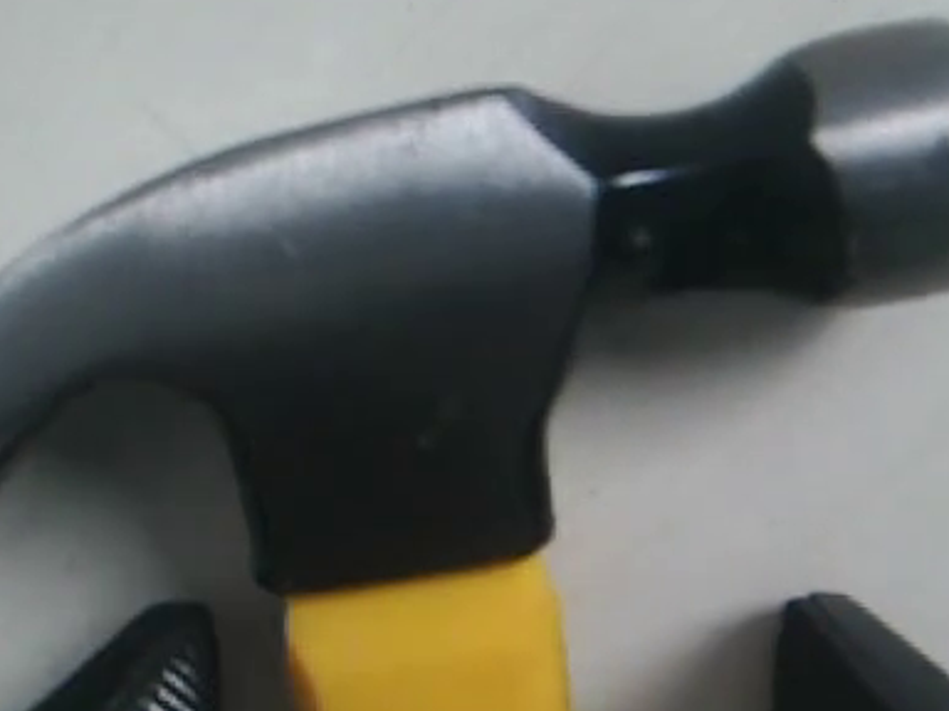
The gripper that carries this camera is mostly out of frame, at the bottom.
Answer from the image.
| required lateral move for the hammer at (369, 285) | left |
